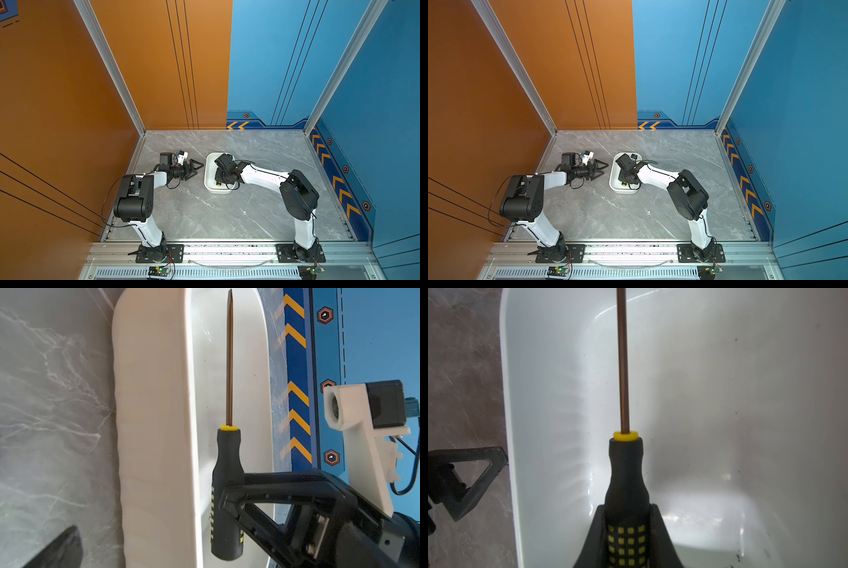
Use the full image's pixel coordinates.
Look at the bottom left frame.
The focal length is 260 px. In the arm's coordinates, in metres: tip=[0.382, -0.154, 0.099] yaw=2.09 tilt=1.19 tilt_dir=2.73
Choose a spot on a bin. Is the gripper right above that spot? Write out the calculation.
Bin: at (153, 425)
Going straight down, the gripper lands at: (53, 511)
Offset right in the image ~ 0.026 m
Offset up in the image ~ 0.039 m
Image right, in the arm's axes = (cos(yaw), sin(yaw)) = (cos(2.09), sin(2.09)) = (-0.496, 0.868)
Image up, in the arm's axes = (-sin(yaw), cos(yaw)) = (-0.868, -0.496)
Move = offset right * image right + offset up * image up = 0.026 * (-0.496, 0.868) + 0.039 * (-0.868, -0.496) = (-0.047, 0.003) m
Goal = tip + move = (0.382, -0.154) + (-0.047, 0.003) = (0.335, -0.151) m
Distance to move = sqrt((-0.047)**2 + 0.003**2) = 0.047 m
Lined up (within 0.02 m)? 0.047 >= 0.02, so no
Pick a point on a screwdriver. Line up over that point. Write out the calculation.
Screwdriver: at (227, 453)
Going straight down, the gripper lands at: (53, 511)
Offset right in the image ~ 0.102 m
Offset up in the image ~ 0.019 m
Image right, in the arm's axes = (cos(yaw), sin(yaw)) = (cos(2.09), sin(2.09)) = (-0.496, 0.868)
Image up, in the arm's axes = (-sin(yaw), cos(yaw)) = (-0.868, -0.496)
Move = offset right * image right + offset up * image up = 0.102 * (-0.496, 0.868) + 0.019 * (-0.868, -0.496) = (-0.067, 0.079) m
Goal = tip + move = (0.382, -0.154) + (-0.067, 0.079) = (0.315, -0.075) m
Distance to move = sqrt((-0.067)**2 + 0.079**2) = 0.104 m
Lined up before moving (within 0.02 m)? 0.104 >= 0.02, so no
